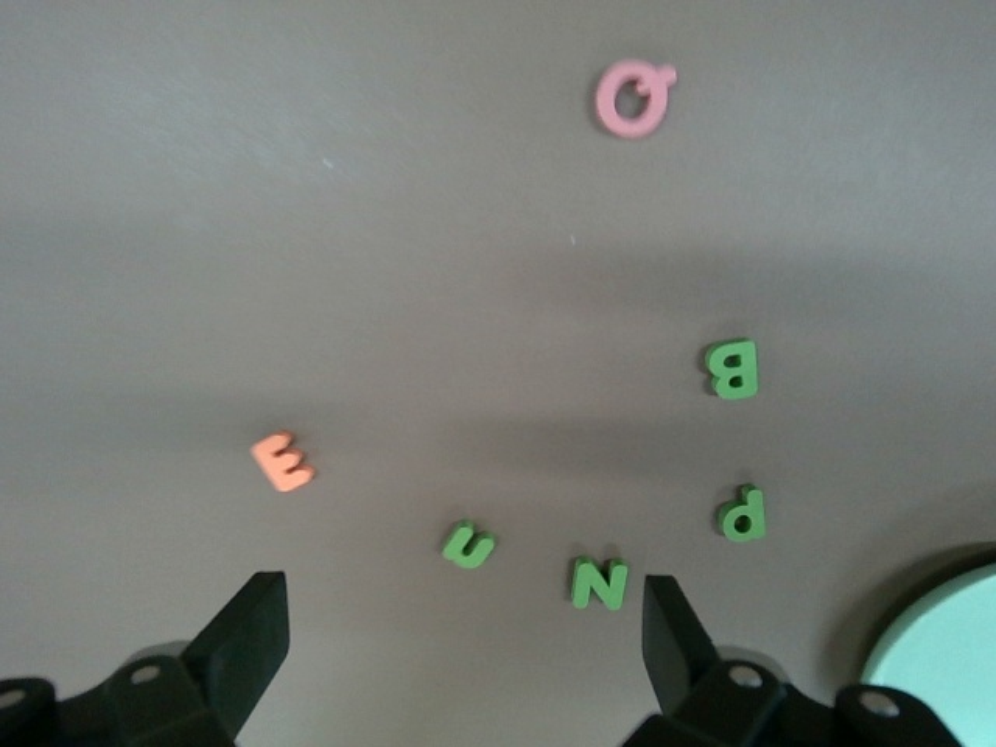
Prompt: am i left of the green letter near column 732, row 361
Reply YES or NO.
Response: YES

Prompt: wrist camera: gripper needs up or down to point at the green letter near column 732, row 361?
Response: up

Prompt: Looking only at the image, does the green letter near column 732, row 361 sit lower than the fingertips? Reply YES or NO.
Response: NO

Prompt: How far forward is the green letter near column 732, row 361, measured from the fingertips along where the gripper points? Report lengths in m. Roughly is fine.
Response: approx. 0.17m

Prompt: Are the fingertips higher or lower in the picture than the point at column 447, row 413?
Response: lower

